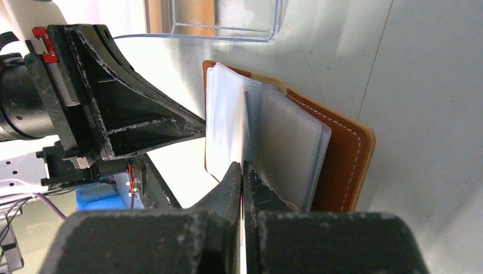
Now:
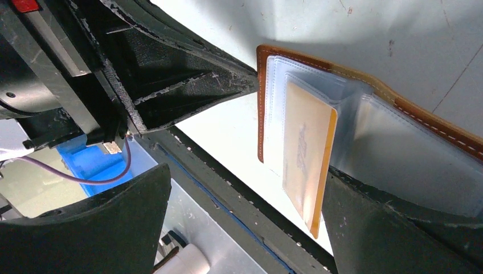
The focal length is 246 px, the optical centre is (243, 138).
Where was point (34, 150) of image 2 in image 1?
[48, 189]
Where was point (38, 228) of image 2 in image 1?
on the gripper
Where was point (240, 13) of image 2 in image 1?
hidden
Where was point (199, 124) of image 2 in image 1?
[184, 187]
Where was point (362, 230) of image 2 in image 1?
on the gripper
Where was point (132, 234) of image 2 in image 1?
on the gripper
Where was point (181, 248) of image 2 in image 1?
out of view
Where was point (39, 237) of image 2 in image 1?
on the gripper
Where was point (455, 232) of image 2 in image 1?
on the gripper
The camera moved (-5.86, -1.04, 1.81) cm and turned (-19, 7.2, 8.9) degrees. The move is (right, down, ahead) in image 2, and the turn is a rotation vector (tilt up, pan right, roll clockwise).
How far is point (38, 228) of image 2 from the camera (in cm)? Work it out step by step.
Same point in image 1: it moves with the camera, so can't triangulate
Depth by eye ≈ 5.3 cm
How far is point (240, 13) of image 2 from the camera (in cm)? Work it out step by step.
Same point in image 1: hidden, so can't triangulate
Depth by eye ≈ 16.5 cm
